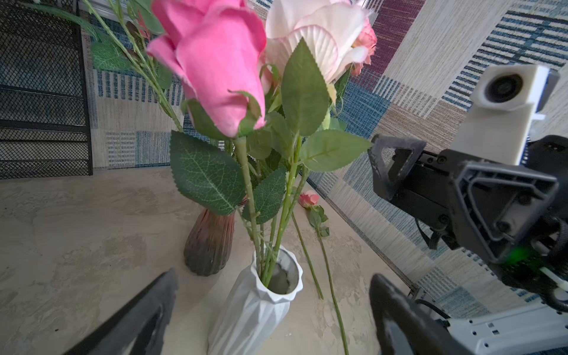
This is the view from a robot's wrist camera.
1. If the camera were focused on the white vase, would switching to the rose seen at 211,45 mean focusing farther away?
No
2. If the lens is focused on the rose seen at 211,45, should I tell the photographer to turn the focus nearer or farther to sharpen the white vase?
Farther
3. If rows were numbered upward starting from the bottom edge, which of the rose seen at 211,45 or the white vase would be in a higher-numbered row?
The rose
